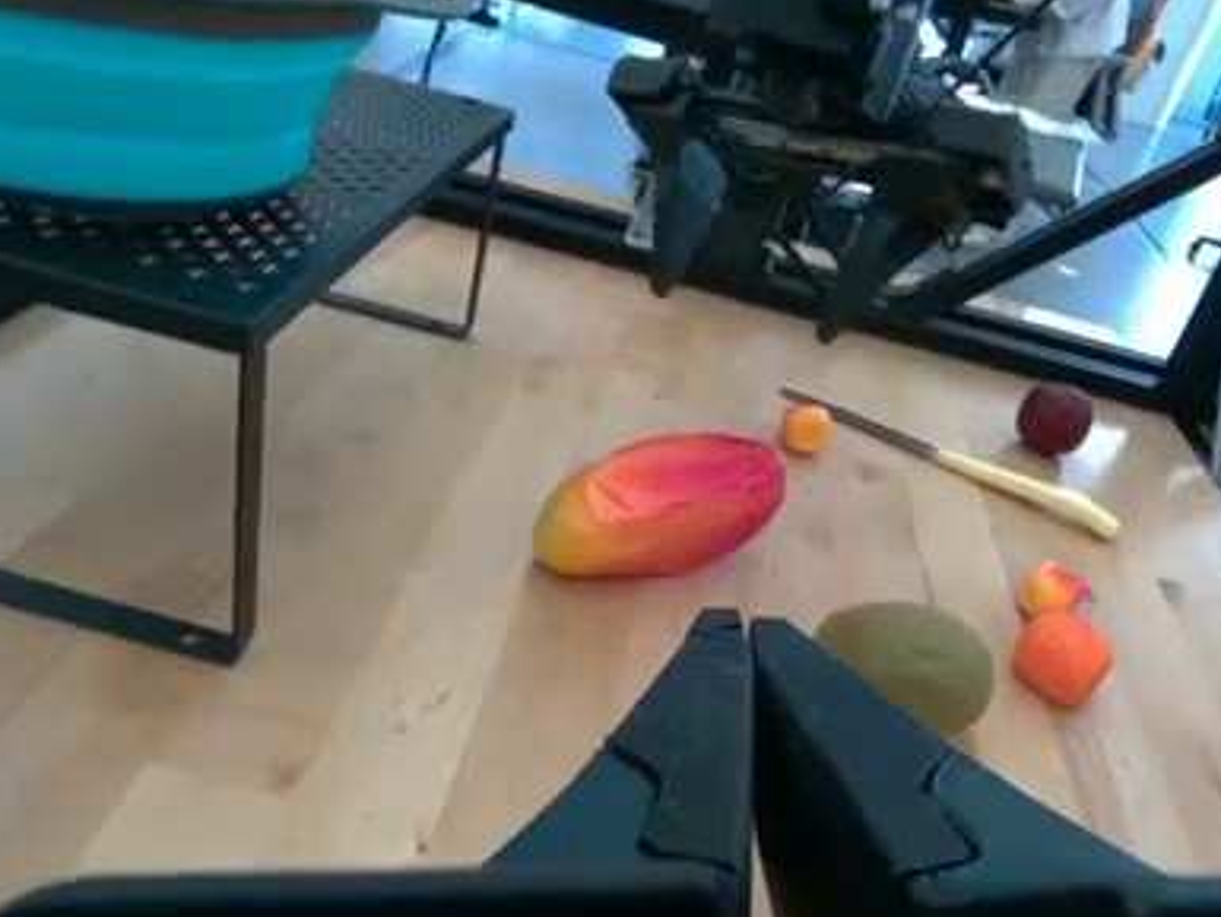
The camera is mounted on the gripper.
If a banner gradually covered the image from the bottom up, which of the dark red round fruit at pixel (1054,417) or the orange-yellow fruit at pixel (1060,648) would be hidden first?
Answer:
the orange-yellow fruit
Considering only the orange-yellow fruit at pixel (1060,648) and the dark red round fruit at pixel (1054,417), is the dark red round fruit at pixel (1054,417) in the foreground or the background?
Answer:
the background
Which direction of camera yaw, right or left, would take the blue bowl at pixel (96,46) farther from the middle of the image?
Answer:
right
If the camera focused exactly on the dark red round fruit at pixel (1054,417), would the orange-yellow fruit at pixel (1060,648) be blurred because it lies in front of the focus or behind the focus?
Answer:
in front of the focus
